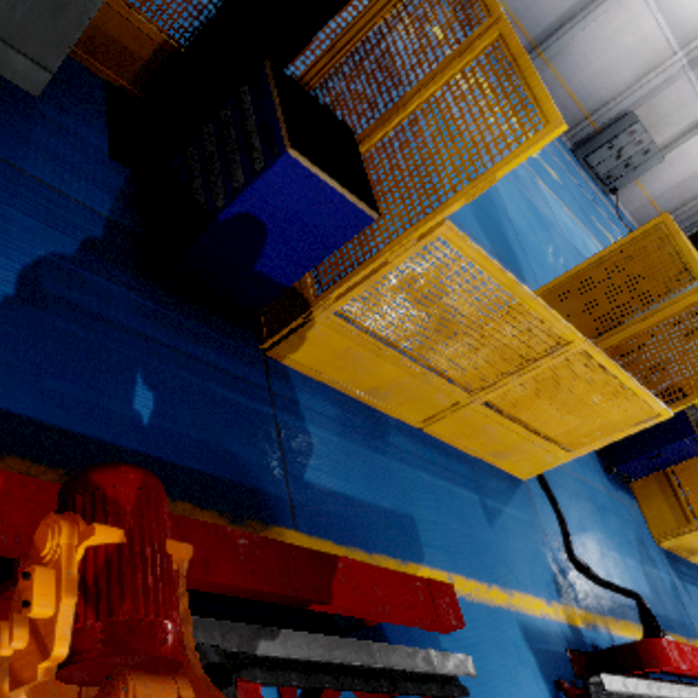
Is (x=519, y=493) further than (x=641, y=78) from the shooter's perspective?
No

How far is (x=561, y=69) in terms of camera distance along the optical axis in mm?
27158

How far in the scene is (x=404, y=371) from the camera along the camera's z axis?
572 centimetres

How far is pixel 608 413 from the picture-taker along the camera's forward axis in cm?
706

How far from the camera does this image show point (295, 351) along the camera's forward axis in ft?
17.0

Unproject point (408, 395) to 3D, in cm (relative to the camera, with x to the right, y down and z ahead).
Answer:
(44, 43, 603)

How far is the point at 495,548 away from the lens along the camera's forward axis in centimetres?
645

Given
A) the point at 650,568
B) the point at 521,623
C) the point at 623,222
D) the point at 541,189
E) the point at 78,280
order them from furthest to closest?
the point at 623,222 → the point at 541,189 → the point at 650,568 → the point at 521,623 → the point at 78,280

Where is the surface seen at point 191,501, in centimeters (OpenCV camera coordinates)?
(-86, 84, 369)

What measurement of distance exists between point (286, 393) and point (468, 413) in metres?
2.06

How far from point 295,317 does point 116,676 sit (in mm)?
3616

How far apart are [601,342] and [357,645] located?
532cm

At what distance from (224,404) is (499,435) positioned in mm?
3378

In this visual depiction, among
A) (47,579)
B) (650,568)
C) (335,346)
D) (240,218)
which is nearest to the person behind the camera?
(47,579)

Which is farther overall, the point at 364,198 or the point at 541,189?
the point at 541,189

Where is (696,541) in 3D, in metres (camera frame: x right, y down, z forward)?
(4.88, 2.89, 11.08)

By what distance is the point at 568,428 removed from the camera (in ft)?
23.5

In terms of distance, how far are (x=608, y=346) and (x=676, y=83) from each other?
24.3 metres

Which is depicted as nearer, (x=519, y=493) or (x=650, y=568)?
(x=519, y=493)

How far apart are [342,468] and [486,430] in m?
2.14

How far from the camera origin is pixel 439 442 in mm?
6705

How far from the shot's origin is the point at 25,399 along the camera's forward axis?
10.3 feet

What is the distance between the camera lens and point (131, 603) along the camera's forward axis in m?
1.57
